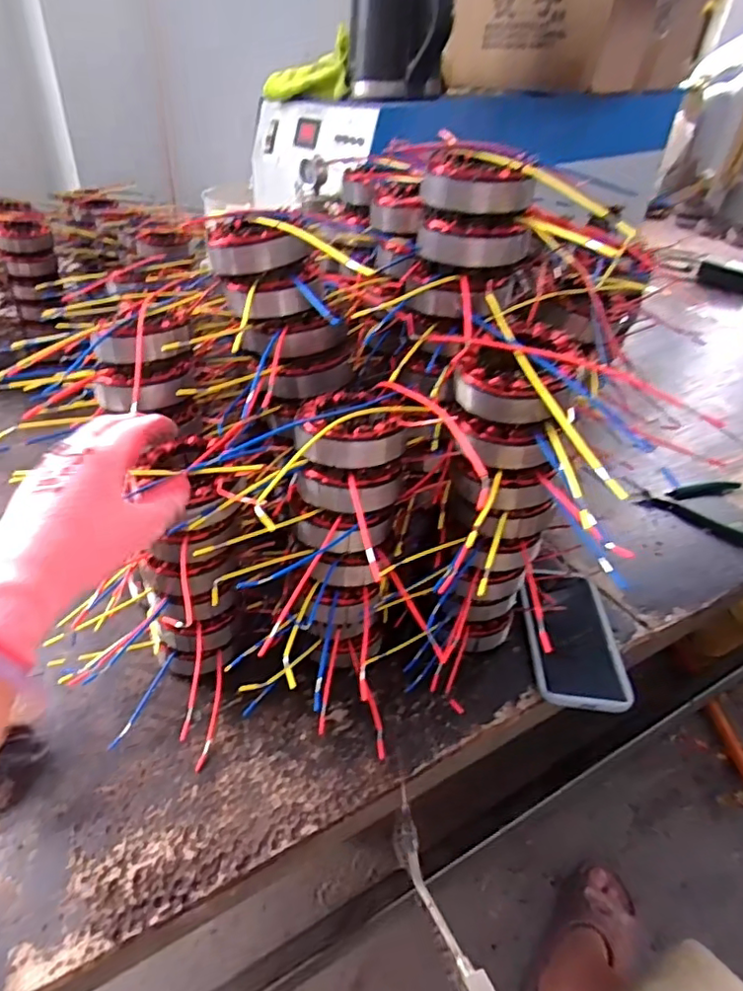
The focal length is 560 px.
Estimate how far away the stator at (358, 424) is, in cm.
44.8
